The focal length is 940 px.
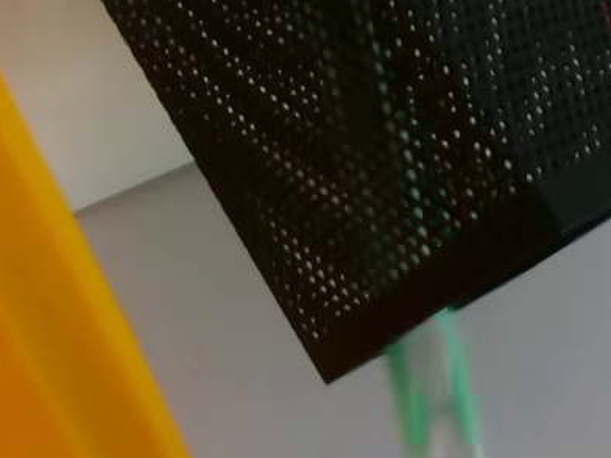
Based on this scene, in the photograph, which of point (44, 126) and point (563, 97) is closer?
point (563, 97)

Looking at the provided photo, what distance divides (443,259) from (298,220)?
1.37 inches

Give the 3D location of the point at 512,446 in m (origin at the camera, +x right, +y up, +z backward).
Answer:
(0.082, -0.087, -0.375)

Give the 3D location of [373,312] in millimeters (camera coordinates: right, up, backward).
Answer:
(12, -15, -168)

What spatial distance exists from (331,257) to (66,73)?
0.119 meters

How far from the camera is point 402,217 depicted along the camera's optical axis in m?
0.155

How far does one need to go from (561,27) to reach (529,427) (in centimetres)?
25.1

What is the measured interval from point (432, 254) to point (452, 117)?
2.3 centimetres

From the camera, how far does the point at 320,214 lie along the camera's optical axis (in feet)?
0.561

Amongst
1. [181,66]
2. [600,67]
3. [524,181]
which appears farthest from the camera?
[181,66]

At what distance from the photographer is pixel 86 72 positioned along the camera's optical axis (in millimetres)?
263

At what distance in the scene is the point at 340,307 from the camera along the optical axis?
0.573 feet

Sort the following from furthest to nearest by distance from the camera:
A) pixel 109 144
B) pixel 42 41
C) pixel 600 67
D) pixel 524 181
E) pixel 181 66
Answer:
pixel 109 144, pixel 42 41, pixel 181 66, pixel 600 67, pixel 524 181

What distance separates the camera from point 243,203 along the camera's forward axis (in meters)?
0.187

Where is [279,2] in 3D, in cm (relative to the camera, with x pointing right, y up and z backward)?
(-0.4, 3.9, -16.2)

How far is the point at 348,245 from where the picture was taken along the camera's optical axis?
0.168m

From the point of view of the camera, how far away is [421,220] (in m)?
0.152

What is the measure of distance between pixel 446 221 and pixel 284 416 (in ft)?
0.736

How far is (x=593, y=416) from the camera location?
15.28 inches

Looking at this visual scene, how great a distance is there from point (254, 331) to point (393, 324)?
0.676 ft

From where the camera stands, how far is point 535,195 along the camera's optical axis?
0.457ft

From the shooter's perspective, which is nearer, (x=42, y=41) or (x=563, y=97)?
(x=563, y=97)

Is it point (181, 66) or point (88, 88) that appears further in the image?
point (88, 88)
